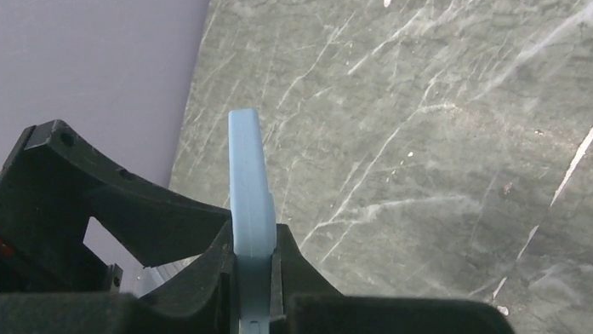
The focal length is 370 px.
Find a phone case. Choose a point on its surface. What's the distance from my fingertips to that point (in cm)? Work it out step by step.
Where the fingertips would meet: at (260, 229), depth ~ 14.9 cm
Phone case: at (248, 169), depth ~ 12.2 cm
Forward = object depth - fingertip depth = 12.2 - 14.9 = -2.7 cm
Right of the fingertips ~ -0.3 cm
Down from the fingertips ~ -2.3 cm
Distance = sqrt(forward**2 + right**2 + down**2) = sqrt((-2.7)**2 + (-0.3)**2 + (-2.3)**2) = 3.6 cm
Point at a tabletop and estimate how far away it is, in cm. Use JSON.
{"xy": [461, 151], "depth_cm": 26.7}
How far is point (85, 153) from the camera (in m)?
0.176
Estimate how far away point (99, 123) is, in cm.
57.4
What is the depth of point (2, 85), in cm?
48.5
